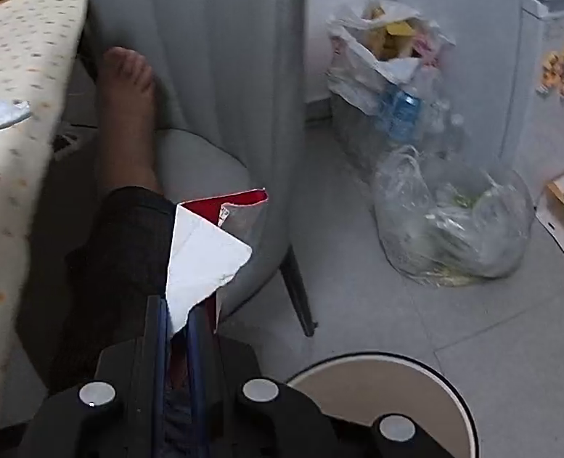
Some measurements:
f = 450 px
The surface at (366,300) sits 975 millimetres from the camera.
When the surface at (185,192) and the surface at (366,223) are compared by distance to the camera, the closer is the surface at (185,192).
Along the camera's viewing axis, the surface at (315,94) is 1285 millimetres out.
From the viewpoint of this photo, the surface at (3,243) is 218 millimetres away.
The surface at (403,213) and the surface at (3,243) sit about 806 millimetres from each other.
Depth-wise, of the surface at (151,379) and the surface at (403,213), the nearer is the surface at (151,379).
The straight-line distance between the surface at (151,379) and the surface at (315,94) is 1278 millimetres.
